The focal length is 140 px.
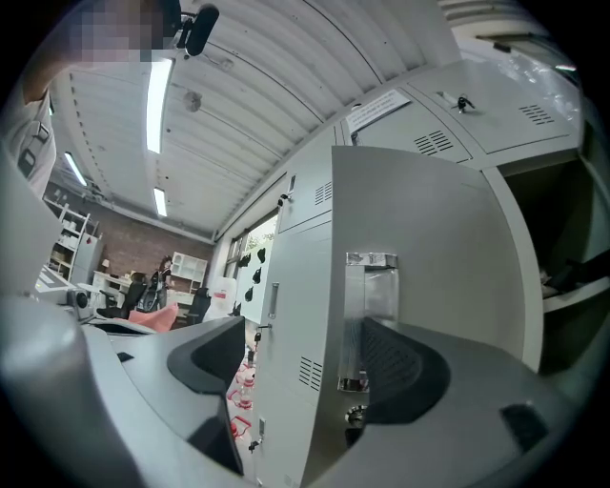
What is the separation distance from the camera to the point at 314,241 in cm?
36.1

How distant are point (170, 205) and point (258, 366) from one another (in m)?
3.991

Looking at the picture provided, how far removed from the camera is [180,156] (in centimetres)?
155.9

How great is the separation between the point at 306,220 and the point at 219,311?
161.9 cm

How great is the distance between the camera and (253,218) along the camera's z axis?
8.864 feet

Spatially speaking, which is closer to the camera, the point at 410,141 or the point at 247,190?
the point at 410,141

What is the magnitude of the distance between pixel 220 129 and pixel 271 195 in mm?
1112

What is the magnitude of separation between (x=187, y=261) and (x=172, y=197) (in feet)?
5.969

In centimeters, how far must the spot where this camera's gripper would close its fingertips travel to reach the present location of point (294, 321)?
25.0

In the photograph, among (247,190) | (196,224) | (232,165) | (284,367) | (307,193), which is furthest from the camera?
(196,224)

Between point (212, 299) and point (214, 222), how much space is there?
2675 mm

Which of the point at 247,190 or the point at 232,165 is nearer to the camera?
the point at 232,165

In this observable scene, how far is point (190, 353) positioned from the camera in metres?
0.039

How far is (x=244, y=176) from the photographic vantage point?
80.40 inches

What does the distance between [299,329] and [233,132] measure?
6.688 feet

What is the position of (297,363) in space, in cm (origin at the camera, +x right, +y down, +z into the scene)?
(-0.8, 26.2, 27.2)

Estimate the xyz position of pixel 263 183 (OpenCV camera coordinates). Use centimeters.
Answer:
(-55.6, -93.8, 196.9)

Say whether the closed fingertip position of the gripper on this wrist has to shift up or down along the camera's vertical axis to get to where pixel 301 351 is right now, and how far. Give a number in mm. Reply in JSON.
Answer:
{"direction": "down", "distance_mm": 176}

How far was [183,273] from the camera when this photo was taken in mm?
3267

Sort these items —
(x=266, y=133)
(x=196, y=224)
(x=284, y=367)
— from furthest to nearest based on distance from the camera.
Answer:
(x=196, y=224) → (x=266, y=133) → (x=284, y=367)

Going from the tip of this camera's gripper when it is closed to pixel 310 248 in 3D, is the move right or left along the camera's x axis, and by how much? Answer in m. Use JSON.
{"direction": "right", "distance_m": 0.029}

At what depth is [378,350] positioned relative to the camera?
6.4cm

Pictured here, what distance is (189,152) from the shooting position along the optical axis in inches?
59.72

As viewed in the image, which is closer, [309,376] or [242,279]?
[309,376]

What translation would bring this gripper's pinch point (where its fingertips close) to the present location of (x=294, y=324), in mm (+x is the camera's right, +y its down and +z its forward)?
(-11, 133, 215)

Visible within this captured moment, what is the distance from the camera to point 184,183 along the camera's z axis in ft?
6.850

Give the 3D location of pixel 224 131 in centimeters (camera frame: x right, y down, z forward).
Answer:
(-91.8, -138.9, 131.5)
